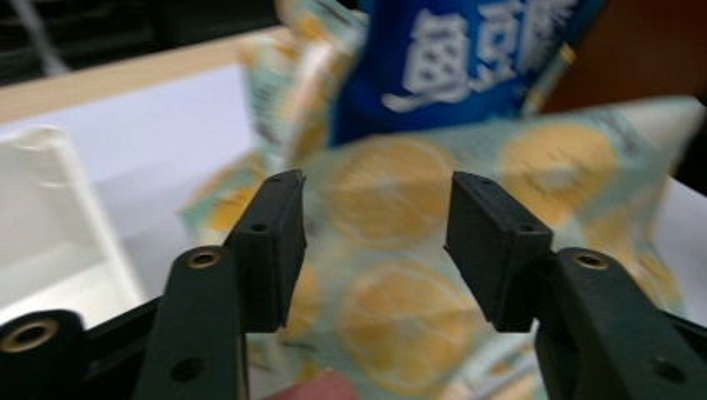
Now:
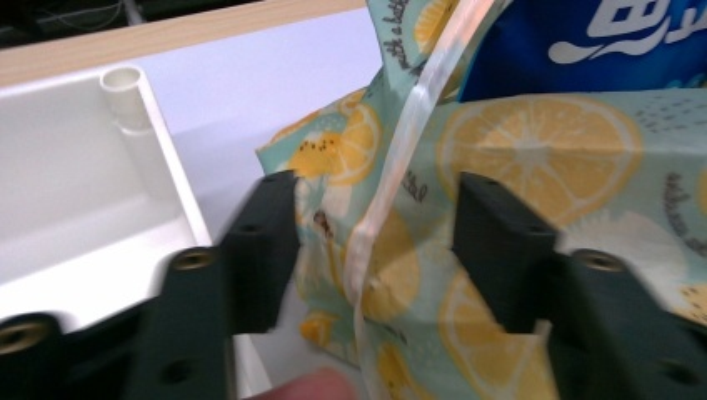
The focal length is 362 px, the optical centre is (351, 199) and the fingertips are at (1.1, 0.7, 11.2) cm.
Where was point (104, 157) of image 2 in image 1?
[23, 209]
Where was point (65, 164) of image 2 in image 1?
out of view
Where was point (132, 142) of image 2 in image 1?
[48, 194]
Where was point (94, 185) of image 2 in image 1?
[15, 237]
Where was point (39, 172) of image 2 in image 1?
out of view
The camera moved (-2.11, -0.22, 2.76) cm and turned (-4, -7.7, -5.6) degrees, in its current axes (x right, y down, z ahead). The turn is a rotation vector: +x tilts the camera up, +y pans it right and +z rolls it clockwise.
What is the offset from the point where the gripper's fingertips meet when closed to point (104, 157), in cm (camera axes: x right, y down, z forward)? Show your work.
Match in image 1: (23, 209)
Lens distortion: small
Corrected for the turn = (23, 209) rotated by (4, 7.7, 5.6) degrees = (103, 157)
Parallax in x = 103 - 104 = -1 px, too small to triangulate
Depth ≈ 18.4 cm
Right of the camera = (x - centre x) * depth / focal length = (104 - 351) * 18.4 / 362 = -12.6 cm
Down from the camera = (y - centre y) * depth / focal length = (157 - 199) * 18.4 / 362 = -2.1 cm
Offset = (right, down, depth) - fingertips = (-12.6, -2.1, 18.4) - (1.1, 0.7, 11.2) = (-13.7, -2.8, 7.2) cm
Would closing now pinch that exact spot? no
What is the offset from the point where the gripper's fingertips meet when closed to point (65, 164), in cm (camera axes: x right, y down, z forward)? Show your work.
Match in image 1: out of view, so can't triangulate
Depth ≈ 17.6 cm
Right of the camera ≈ -14.1 cm
Down from the camera ≈ -1.7 cm
Offset = (right, down, depth) - fingertips = (-14.1, -1.7, 17.6) - (1.1, 0.7, 11.2) = (-15.2, -2.4, 6.4) cm
Would closing now pinch that exact spot? no
